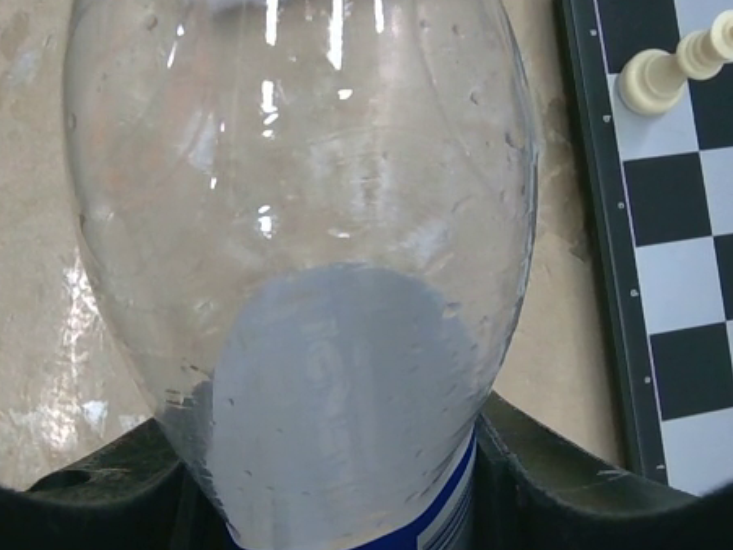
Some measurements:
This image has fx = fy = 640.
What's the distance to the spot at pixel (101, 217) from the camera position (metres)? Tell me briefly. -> 0.247 m, roughly.
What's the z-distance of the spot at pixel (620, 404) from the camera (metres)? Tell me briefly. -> Estimated at 0.259 m.
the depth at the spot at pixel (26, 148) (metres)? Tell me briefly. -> 0.240 m or so.
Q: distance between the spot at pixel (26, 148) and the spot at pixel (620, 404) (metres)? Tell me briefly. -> Around 0.254 m.
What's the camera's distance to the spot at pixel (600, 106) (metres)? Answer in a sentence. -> The camera is 0.260 m from the spot at pixel (600, 106).
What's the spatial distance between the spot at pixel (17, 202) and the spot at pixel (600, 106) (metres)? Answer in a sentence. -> My estimate is 0.231 m.
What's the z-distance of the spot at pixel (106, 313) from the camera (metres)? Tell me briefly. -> Close to 0.243 m.
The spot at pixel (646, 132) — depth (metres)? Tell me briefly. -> Approximately 0.262 m.
